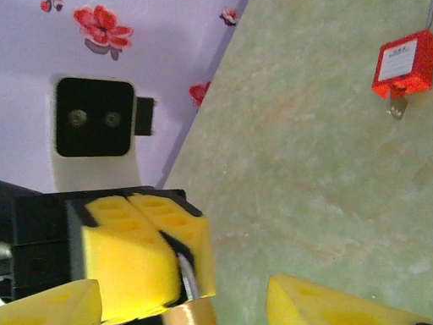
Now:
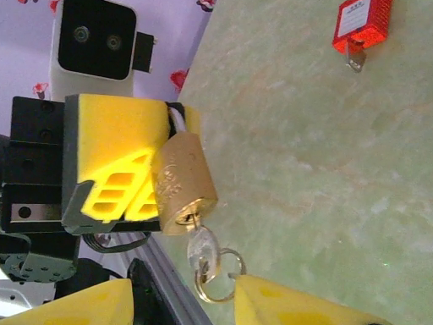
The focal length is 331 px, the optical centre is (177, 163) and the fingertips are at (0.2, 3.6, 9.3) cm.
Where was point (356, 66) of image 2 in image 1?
[397, 113]
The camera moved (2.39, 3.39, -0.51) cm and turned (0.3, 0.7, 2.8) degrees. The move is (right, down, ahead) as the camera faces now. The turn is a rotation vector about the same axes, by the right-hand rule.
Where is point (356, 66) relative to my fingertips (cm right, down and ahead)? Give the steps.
Same point in image 1: (397, 113)
Lens distortion: small
With the camera's turn undone = (397, 113) rotated by (-0.3, -0.7, -2.8) degrees = (388, 105)
Disparity in y = 105 - 66 = 39 px
Pixels from centre = 105 - 163 = -58 px
Depth = (focal length * move down - pixels from centre * move ahead) / disparity = (331 * 3.39 - (-58) * (-0.51)) / 39 = (1122.09 - 29.58) / 39 = 1092.51 / 39 = 28.0 cm
Right of the camera ≈ 15.4 cm
Down from the camera ≈ -8.3 cm
Offset = (right, down, depth) - fingertips = (15.4, -8.3, 28.0) - (0.2, 3.6, 9.3) = (15.2, -11.9, 18.7) cm
If I closed now, would that point be between the fingertips? no
